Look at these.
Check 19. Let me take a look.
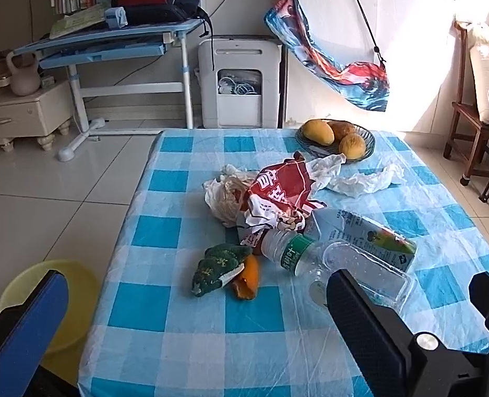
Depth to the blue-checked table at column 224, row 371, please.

Looks like 0.244 meters.

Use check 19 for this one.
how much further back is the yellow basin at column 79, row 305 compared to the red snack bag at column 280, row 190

by 0.196 meters

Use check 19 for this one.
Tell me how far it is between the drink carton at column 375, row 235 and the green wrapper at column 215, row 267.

roughly 0.165 meters

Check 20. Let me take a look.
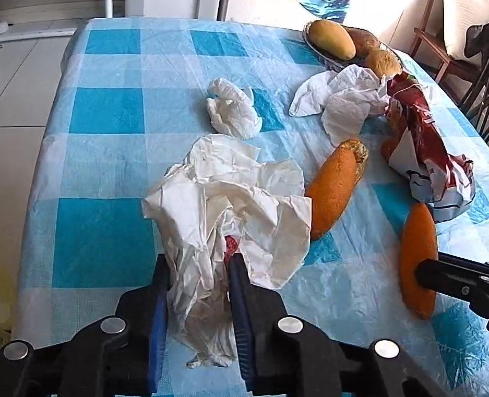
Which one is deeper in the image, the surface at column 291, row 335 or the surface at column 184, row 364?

The surface at column 184, row 364 is further away.

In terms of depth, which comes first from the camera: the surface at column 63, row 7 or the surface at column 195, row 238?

The surface at column 195, row 238, I think.

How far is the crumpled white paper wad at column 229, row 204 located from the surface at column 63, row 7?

Around 1.507 meters.

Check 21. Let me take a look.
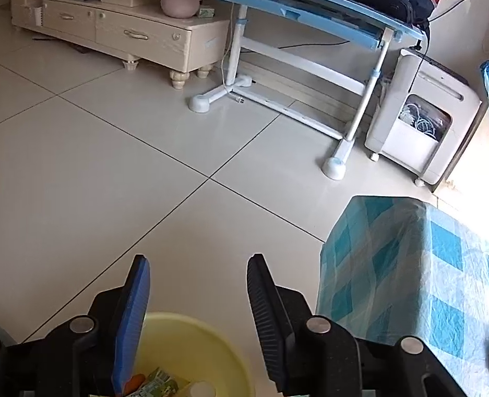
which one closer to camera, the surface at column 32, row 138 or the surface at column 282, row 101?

That would be the surface at column 32, row 138.

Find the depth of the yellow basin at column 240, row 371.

Somewhere near 0.363 meters.

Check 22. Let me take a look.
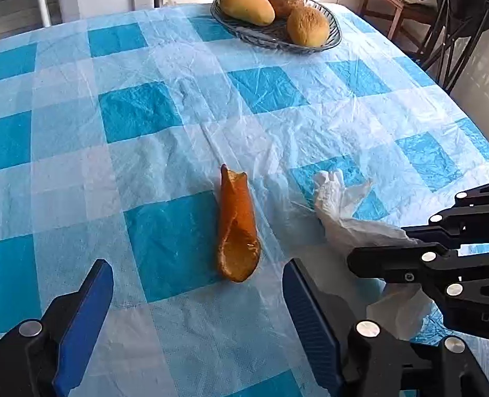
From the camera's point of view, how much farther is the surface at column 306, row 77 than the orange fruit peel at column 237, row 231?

Close to 0.119 meters.

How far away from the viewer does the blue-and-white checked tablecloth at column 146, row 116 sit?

Maybe 0.219 meters.

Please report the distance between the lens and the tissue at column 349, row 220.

About 0.172 meters from the camera.

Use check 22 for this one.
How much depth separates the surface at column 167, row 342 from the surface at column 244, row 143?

The gap is 0.081 meters.

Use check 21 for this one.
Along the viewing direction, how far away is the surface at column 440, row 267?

The camera is 0.304 meters from the surface at column 440, row 267.

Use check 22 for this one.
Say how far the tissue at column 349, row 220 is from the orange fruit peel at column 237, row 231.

Estimated: 0.062 meters.

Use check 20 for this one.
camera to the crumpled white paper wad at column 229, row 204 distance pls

It's about 0.126 meters away.

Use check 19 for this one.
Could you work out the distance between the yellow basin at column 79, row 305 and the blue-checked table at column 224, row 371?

The distance is about 0.470 meters.

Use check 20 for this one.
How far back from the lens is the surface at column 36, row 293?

About 0.131 meters.

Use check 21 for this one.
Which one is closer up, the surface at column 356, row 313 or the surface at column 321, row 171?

The nearer one is the surface at column 356, row 313.

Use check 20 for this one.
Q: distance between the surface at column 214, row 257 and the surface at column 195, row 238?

It's about 0.011 meters.

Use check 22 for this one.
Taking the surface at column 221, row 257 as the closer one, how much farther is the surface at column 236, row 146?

Around 0.060 meters deeper.

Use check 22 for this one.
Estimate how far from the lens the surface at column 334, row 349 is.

Approximately 0.075 meters.

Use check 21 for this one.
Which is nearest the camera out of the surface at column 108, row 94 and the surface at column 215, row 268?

The closer one is the surface at column 215, row 268.

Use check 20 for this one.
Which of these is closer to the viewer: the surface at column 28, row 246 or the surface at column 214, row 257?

The surface at column 214, row 257 is closer to the camera.

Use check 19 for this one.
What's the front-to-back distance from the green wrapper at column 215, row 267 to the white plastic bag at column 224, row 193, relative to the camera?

Depth difference is 0.102 meters.

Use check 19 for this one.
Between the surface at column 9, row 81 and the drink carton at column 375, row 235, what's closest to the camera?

The drink carton at column 375, row 235 sits closer.

